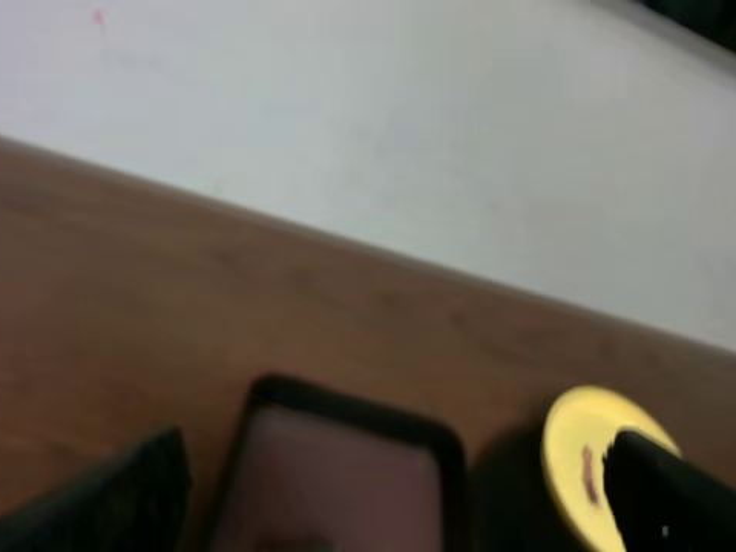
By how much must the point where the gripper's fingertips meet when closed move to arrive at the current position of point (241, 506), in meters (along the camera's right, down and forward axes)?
(-0.095, 0.132, 0.266)

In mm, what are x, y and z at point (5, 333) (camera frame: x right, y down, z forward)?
(-283, 45, 403)

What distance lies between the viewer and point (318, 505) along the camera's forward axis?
380 mm

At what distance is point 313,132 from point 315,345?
0.789 feet

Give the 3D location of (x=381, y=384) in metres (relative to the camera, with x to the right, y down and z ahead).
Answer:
(0.014, 0.108, 0.497)

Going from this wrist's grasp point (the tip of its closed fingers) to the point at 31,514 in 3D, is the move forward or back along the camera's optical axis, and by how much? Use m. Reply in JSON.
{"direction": "back", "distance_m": 0.032}

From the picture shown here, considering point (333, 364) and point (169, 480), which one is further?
point (333, 364)

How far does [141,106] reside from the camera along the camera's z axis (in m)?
0.545

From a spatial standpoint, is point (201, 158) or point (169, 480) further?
point (201, 158)

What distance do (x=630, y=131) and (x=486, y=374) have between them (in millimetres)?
340

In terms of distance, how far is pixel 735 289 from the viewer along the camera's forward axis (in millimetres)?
750

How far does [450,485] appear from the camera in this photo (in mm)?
425

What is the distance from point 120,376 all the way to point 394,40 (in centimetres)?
40.4

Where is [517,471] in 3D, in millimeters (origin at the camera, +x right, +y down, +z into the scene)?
(142, 185, 463)

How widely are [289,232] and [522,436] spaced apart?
0.359 metres

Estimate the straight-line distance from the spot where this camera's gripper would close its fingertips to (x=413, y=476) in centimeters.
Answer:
36.0

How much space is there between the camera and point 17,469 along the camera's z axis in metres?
0.336

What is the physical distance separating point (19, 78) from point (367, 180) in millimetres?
373

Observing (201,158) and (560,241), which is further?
(560,241)

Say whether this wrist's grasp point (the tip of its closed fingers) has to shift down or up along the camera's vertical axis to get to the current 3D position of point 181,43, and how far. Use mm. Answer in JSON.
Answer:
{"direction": "up", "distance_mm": 265}

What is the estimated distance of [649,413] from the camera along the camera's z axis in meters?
0.614

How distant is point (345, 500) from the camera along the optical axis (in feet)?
1.280

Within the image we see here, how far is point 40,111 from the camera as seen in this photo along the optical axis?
0.546m

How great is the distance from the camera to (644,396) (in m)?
0.638

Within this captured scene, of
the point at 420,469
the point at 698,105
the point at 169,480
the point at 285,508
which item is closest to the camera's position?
the point at 169,480

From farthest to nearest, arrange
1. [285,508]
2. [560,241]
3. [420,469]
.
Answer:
[560,241] → [420,469] → [285,508]

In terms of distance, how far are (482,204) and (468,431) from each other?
0.289 meters
